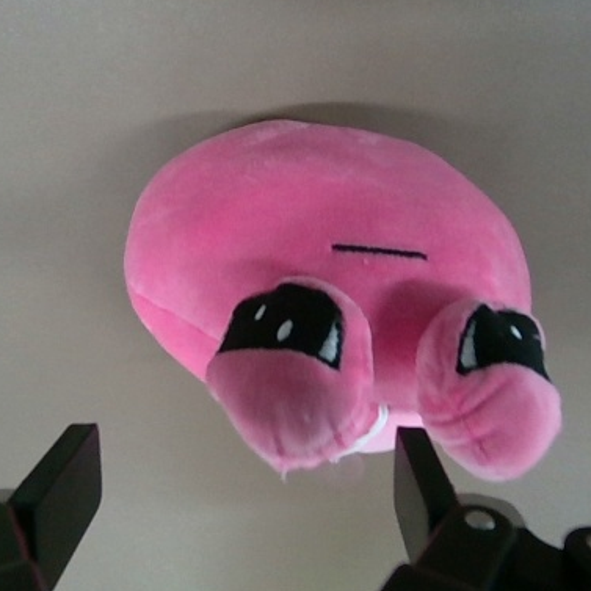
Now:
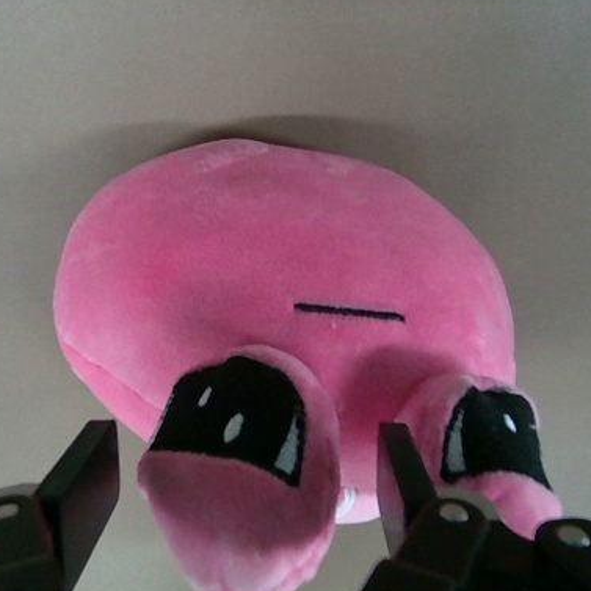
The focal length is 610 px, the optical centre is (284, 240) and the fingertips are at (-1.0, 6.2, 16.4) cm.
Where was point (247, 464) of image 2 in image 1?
[297, 352]
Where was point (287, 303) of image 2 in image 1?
[326, 244]
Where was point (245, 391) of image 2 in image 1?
[293, 305]
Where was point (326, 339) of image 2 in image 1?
[360, 273]
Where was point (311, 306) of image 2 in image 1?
[346, 246]
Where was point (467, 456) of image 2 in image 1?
[478, 355]
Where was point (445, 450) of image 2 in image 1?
[460, 351]
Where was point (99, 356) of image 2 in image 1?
[166, 301]
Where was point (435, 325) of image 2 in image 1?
[453, 263]
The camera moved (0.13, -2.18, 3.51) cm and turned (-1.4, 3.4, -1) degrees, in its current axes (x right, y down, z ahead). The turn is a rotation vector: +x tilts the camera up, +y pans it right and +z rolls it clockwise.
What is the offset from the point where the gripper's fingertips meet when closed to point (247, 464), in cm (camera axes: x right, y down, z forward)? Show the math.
Same point in image 1: (297, 352)
Lens distortion: small
Corrected for the turn = (297, 352) rotated by (1.4, -3.4, 1) degrees = (259, 337)
Disparity in y = 337 - 464 = -127 px
Pixels from centre = 337 - 240 = 97 px
Depth = (focal length · move down - pixels from centre · move ahead) / disparity = (610 · (-2.18) - 97 · 3.51) / (-127) = (-1329.8 - 340.47) / (-127) = -1670.27 / (-127) = 13.2 cm
Right of the camera = (x - centre x) · depth / focal length = (247 - 284) · 13.2 / 610 = -0.8 cm
Down from the camera = (y - centre y) · depth / focal length = (464 - 240) · 13.2 / 610 = 4.8 cm
Offset = (right, down, depth) - fingertips = (-0.8, 4.8, 13.2) - (-1.0, 6.2, 16.4) = (0.2, -1.4, -3.2) cm
If I closed now, would that point be between the fingertips? maybe
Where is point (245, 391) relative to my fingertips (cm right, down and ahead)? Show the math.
Same point in image 1: (293, 305)
Lens distortion: small
Corrected for the turn = (293, 305) rotated by (1.4, -3.4, 1) degrees = (256, 290)
Disparity in y = 290 - 391 = -101 px
Pixels from centre = 290 - 240 = 50 px
Depth = (focal length · move down - pixels from centre · move ahead) / disparity = (610 · (-2.18) - 50 · 3.51) / (-101) = (-1329.8 - 175.5) / (-101) = -1505.3 / (-101) = 14.9 cm
Right of the camera = (x - centre x) · depth / focal length = (245 - 284) · 14.9 / 610 = -1.0 cm
Down from the camera = (y - centre y) · depth / focal length = (391 - 240) · 14.9 / 610 = 3.7 cm
Offset = (right, down, depth) - fingertips = (-1.0, 3.7, 14.9) - (-1.0, 6.2, 16.4) = (0.0, -2.5, -1.5) cm
If I closed now, would that point be between the fingertips? no
